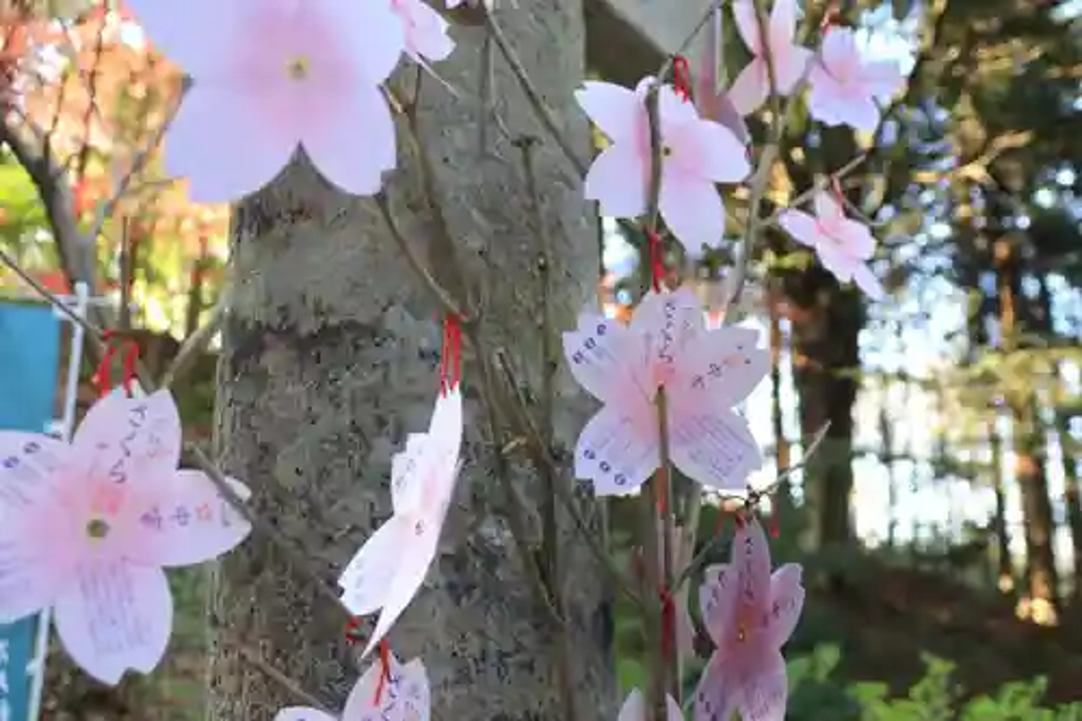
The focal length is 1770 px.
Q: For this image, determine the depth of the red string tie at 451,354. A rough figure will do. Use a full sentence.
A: In camera coordinates, the red string tie at 451,354 has a depth of 78 cm.
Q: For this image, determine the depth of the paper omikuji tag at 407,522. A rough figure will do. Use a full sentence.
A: In camera coordinates, the paper omikuji tag at 407,522 has a depth of 68 cm.
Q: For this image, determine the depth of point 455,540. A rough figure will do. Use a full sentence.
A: In camera coordinates, point 455,540 has a depth of 84 cm.
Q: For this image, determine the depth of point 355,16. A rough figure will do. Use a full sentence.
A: In camera coordinates, point 355,16 has a depth of 66 cm.
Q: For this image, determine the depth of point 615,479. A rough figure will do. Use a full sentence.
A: In camera coordinates, point 615,479 has a depth of 79 cm.
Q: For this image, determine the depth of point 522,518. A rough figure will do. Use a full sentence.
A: In camera coordinates, point 522,518 has a depth of 86 cm.
